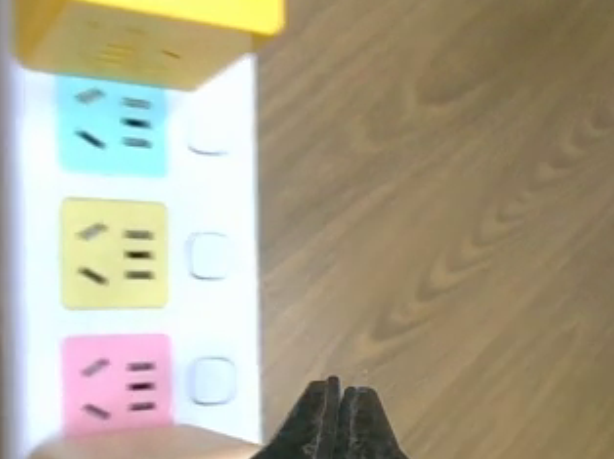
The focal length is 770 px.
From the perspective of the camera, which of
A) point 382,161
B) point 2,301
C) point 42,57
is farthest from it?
point 382,161

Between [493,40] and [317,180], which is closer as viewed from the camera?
[317,180]

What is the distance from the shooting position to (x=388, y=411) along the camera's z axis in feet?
1.05

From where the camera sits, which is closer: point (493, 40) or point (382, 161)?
point (382, 161)

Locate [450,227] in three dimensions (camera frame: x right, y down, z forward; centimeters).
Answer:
(6.6, -0.1, 34.7)

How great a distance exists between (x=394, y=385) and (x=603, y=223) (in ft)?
0.52

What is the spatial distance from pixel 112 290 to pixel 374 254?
122 millimetres

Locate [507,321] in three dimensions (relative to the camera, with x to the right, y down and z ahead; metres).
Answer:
(0.096, 0.044, 0.358)

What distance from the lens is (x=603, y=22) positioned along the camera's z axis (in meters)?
0.41

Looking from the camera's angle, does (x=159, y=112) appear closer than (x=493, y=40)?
Yes

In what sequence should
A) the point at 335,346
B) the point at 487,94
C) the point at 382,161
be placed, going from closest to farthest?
the point at 335,346
the point at 382,161
the point at 487,94

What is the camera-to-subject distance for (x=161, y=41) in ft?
0.71

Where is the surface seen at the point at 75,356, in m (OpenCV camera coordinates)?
(-0.069, 0.039, 0.233)

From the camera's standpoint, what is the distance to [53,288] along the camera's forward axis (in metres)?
0.23

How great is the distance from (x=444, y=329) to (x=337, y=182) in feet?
0.27

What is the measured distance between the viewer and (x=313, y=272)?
12.21 inches

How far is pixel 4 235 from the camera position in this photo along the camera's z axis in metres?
0.25

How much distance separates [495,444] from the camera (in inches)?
13.68

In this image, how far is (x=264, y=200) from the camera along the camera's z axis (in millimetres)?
303

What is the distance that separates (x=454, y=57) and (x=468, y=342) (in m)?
0.13

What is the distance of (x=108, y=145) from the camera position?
0.24m

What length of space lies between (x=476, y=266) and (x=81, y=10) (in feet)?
0.71
